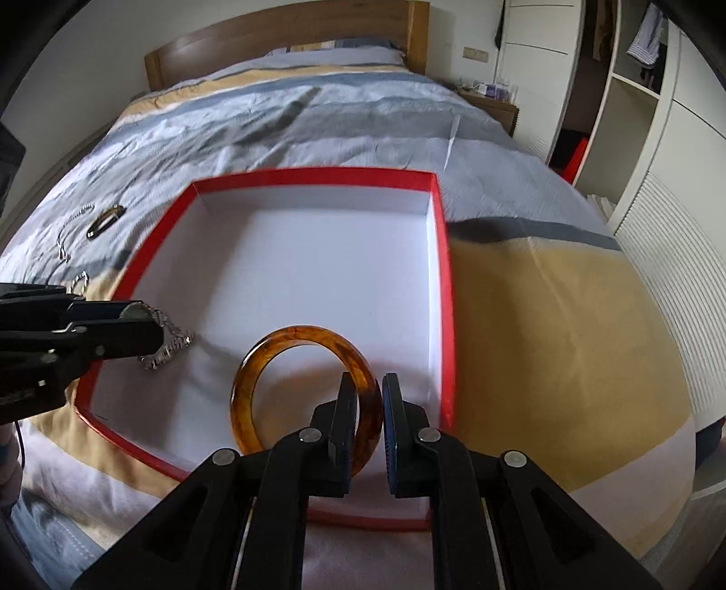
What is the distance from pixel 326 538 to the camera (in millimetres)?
87

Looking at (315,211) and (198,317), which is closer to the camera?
(198,317)

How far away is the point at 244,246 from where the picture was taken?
187 millimetres

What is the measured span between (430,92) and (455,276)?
2.102 feet

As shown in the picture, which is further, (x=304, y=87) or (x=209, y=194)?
(x=304, y=87)

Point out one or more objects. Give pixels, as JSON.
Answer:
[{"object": "chain", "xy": [63, 229]}, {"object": "amber bangle", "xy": [254, 368]}]

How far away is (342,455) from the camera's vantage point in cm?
7.1

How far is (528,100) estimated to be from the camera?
986mm

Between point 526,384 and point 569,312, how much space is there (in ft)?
0.222

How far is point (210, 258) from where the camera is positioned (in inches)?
7.13

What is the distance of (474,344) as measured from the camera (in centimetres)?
14.2

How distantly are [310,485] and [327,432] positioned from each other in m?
0.019

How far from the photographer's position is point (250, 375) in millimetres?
123

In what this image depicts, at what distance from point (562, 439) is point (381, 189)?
19.8cm

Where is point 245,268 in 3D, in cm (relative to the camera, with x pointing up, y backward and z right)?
(2.7, -17.5, -8.4)

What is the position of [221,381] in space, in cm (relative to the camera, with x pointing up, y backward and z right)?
(-3.9, -13.3, -8.0)

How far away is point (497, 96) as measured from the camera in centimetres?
113.0

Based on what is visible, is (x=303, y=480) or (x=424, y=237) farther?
(x=424, y=237)
